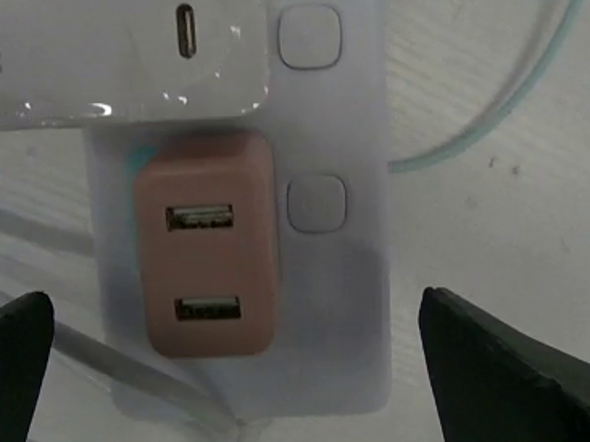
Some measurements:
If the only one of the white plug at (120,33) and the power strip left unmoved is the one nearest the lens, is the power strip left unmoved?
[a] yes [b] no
b
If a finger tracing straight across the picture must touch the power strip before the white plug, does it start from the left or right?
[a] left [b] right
b
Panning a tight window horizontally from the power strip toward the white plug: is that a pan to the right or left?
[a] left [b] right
a
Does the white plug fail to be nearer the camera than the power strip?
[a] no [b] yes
a
